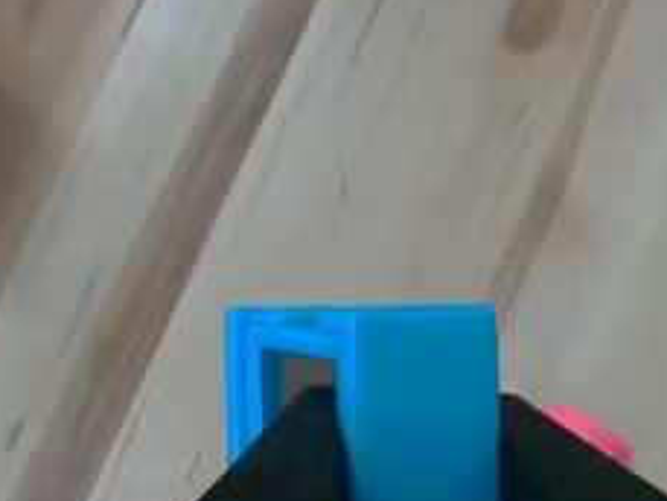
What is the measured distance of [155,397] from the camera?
0.859ft

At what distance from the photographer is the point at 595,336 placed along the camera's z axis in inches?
12.36

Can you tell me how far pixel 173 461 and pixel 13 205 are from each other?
0.083m

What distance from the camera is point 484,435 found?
0.092 m

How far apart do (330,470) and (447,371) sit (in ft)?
0.050

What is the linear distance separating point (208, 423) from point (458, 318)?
0.186 meters

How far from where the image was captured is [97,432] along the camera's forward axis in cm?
25.6

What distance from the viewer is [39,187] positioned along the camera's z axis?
25.2cm

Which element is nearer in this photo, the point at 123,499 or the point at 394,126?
the point at 123,499

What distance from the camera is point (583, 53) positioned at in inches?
12.38

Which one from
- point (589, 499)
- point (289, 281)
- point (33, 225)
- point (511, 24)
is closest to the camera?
point (589, 499)

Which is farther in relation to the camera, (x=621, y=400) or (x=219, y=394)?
(x=621, y=400)

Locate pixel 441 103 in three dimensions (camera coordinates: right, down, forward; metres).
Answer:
(0.033, -0.045, 0.296)

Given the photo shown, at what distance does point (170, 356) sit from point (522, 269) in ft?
0.382

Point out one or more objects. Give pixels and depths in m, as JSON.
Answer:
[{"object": "small blue block", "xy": [368, 484], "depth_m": 0.088}]

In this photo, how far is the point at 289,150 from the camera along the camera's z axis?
27.7 centimetres

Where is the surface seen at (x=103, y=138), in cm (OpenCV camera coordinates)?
(-6.3, -3.1, 25.8)

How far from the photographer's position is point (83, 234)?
25.6cm
